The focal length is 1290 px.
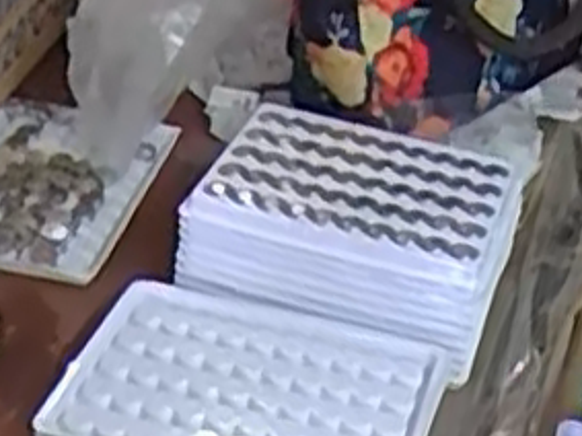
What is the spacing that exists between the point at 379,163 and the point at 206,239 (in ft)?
0.278

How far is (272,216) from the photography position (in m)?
0.522

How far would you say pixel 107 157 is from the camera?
24.69 inches

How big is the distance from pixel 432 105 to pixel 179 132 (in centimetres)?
12.7

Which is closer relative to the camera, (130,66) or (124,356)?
(124,356)

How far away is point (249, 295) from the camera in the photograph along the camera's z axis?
1.731 ft

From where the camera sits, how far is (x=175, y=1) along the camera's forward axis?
59.9 cm

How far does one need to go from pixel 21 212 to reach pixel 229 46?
6.85 inches

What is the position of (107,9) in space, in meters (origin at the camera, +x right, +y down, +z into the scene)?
(-0.085, -0.098, 0.611)

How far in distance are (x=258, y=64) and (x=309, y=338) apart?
0.261 meters

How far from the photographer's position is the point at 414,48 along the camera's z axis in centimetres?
61.7

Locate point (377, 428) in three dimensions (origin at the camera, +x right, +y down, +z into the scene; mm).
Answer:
(31, 75, 466)

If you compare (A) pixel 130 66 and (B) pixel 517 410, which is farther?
(A) pixel 130 66

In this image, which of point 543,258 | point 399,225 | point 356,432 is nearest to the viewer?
point 356,432

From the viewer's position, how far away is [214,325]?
0.510 m

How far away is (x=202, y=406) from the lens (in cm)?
47.6

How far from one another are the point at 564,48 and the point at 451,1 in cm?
10.1

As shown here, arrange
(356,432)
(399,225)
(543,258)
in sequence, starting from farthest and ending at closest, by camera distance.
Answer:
(543,258), (399,225), (356,432)

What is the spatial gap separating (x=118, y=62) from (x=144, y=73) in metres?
0.015

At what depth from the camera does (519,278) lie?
1.921ft

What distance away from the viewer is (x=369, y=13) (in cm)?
59.3

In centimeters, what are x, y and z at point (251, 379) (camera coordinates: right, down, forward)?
(-1.4, 6.0, 48.8)

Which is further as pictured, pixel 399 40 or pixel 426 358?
pixel 399 40
